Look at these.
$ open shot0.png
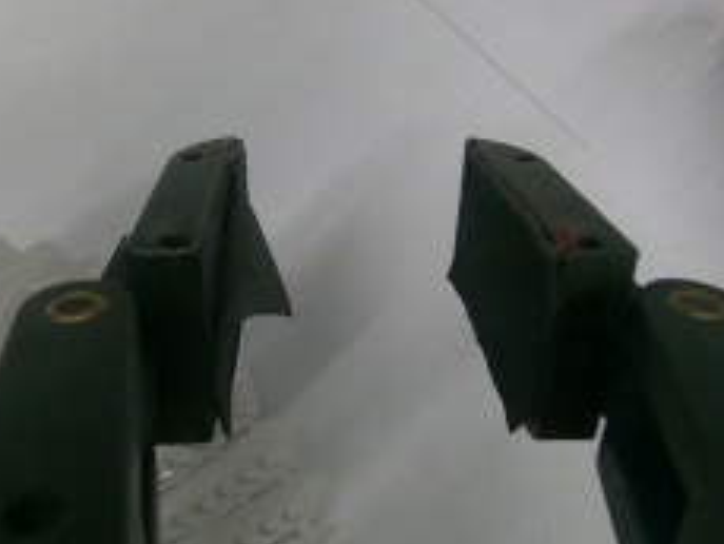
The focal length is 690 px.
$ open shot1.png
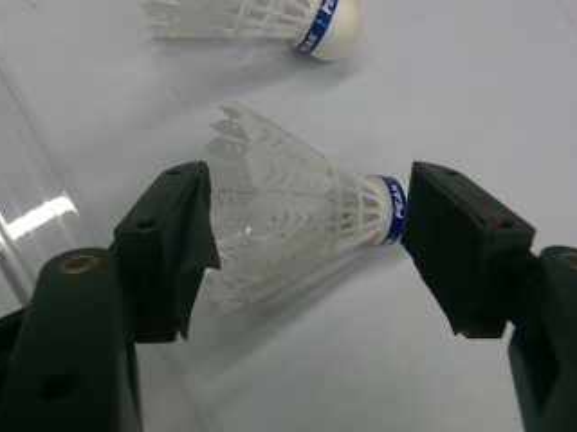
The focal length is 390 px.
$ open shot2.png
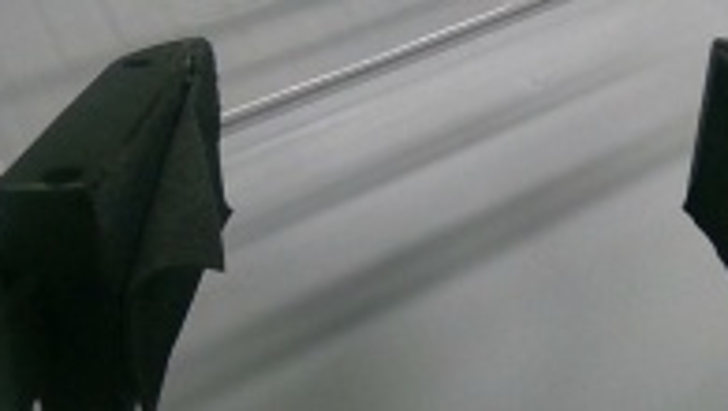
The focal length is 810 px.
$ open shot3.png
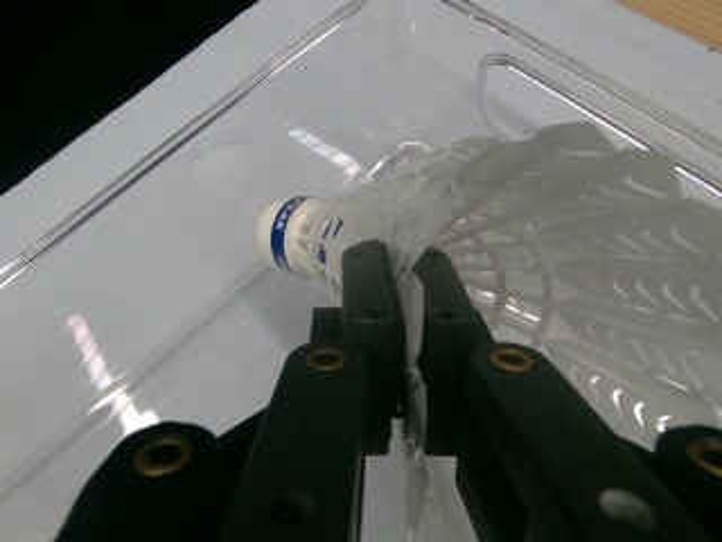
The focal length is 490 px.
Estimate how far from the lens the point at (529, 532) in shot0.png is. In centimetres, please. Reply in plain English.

Seen from the camera, the point at (529, 532) in shot0.png lies at a depth of 13.1 centimetres.

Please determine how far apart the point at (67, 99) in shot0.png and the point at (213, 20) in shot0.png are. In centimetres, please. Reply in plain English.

The actual distance between the point at (67, 99) in shot0.png and the point at (213, 20) in shot0.png is close to 3.4 centimetres.

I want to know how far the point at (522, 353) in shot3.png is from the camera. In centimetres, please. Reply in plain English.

Seen from the camera, the point at (522, 353) in shot3.png lies at a depth of 7.5 centimetres.

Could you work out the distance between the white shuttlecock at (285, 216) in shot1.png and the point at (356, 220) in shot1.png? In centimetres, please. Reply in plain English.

The white shuttlecock at (285, 216) in shot1.png and the point at (356, 220) in shot1.png sit about 2.5 centimetres from each other.

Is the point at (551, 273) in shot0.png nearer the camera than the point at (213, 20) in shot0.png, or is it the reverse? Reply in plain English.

Of the point at (551, 273) in shot0.png and the point at (213, 20) in shot0.png, the one in front from the camera's view is the point at (551, 273) in shot0.png.

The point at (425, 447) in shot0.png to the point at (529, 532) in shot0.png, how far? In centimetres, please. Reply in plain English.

Taking depth into account, the point at (425, 447) in shot0.png and the point at (529, 532) in shot0.png are 2.5 centimetres apart.

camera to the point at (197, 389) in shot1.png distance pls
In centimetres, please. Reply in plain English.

The photo places the point at (197, 389) in shot1.png at a depth of 14.0 centimetres.

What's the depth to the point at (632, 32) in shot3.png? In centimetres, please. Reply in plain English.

Seen from the camera, the point at (632, 32) in shot3.png lies at a depth of 22.7 centimetres.

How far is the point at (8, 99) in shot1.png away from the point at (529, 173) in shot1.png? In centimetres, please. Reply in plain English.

distance from the point at (8, 99) in shot1.png to the point at (529, 173) in shot1.png is roughly 21.7 centimetres

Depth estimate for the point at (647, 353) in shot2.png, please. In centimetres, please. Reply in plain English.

Seen from the camera, the point at (647, 353) in shot2.png lies at a depth of 13.6 centimetres.

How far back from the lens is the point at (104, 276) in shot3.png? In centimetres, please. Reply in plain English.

From the lens, the point at (104, 276) in shot3.png is about 21.4 centimetres away.

